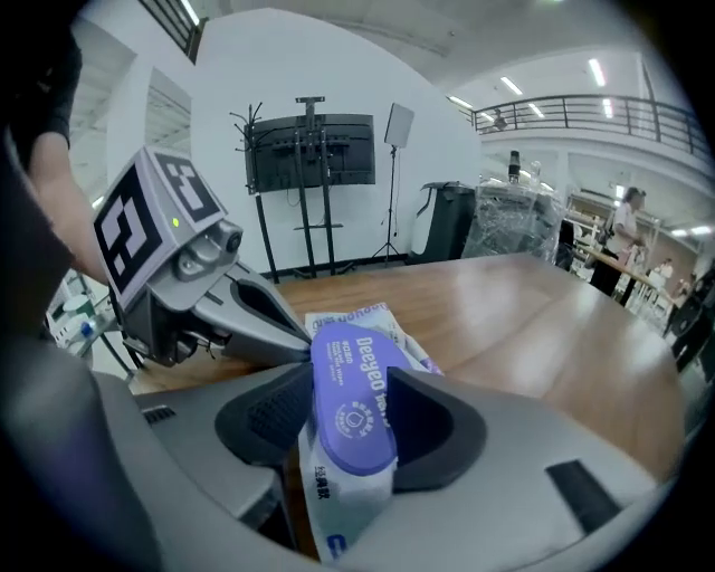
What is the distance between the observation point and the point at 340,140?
3.844 feet

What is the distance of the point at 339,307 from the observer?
0.756ft

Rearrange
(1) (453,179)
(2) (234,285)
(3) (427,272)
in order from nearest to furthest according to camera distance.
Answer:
(2) (234,285) < (3) (427,272) < (1) (453,179)

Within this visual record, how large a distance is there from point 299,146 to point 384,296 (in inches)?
58.13

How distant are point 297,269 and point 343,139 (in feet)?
4.700

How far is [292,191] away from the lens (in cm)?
153.6

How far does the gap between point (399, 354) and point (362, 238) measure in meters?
2.003

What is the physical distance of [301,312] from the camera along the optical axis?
223 millimetres

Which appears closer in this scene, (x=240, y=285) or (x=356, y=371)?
(x=356, y=371)

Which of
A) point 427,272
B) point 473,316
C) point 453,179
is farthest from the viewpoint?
point 453,179

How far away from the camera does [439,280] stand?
0.286m

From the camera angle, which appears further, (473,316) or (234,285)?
(473,316)

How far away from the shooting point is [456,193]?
1.264 m

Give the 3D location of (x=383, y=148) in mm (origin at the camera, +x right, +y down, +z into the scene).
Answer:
(328, -1519, 1568)

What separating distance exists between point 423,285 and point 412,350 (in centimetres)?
16.4

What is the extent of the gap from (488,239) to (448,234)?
57.6 cm

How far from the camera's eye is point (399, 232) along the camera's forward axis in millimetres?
2109

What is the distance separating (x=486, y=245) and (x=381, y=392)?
1.211 metres

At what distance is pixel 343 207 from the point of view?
1.781 meters

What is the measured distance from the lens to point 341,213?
1811 mm

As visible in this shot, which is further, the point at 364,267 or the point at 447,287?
the point at 364,267

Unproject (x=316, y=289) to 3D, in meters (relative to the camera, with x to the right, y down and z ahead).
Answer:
(-0.061, 0.009, 0.273)

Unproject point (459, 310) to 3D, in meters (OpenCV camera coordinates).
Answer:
(0.147, 0.036, 0.213)
